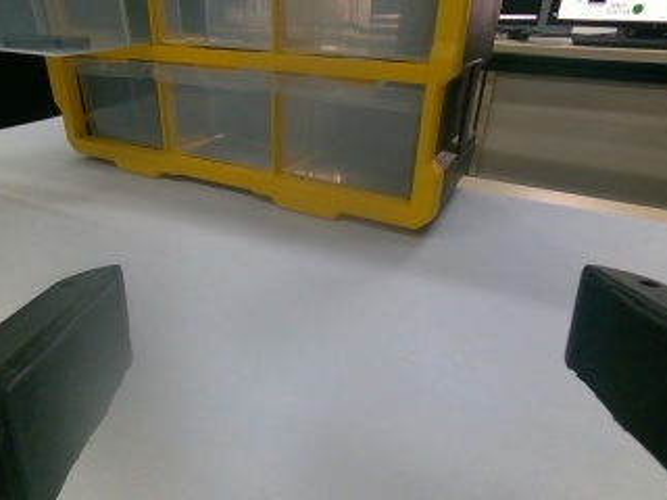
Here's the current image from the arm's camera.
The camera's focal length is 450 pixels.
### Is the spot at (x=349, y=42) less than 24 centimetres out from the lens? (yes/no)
No.

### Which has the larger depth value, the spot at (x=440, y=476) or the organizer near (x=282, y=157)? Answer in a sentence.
Between the spot at (x=440, y=476) and the organizer near (x=282, y=157), the one lying at greater depth is the organizer near (x=282, y=157).

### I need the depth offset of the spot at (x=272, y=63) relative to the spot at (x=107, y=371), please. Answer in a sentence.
The spot at (x=272, y=63) sits deeper in the scene than the spot at (x=107, y=371), by 25.3 centimetres.

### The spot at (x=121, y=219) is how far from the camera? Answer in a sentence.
From the viewpoint of this photo, the spot at (x=121, y=219) is 34.1 centimetres away.

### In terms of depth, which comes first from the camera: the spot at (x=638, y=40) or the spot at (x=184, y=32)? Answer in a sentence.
Between the spot at (x=184, y=32) and the spot at (x=638, y=40), the nearer to the camera turns out to be the spot at (x=184, y=32).

